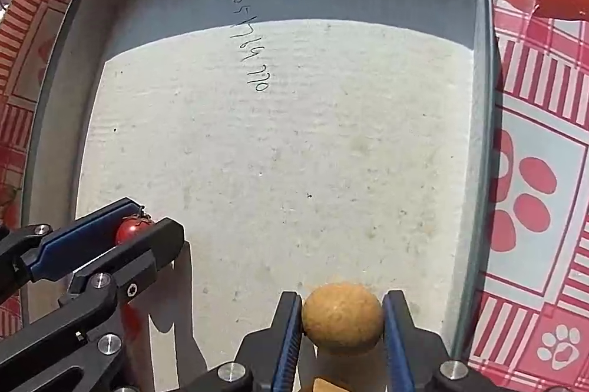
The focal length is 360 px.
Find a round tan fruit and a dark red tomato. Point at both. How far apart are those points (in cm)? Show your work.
Round tan fruit: at (343, 319), depth ≈ 10.5 cm
Dark red tomato: at (131, 226), depth ≈ 13.2 cm
Difference across the image ≈ 9.1 cm
Depth difference = 13.2 - 10.5 = 2.7 cm
Distance = sqrt(difference across the image^2 + depth difference^2) = sqrt(9.1^2 + 2.7^2) = 9.5 cm
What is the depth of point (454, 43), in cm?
12.5
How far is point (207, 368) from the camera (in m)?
0.14
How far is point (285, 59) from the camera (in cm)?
13.9
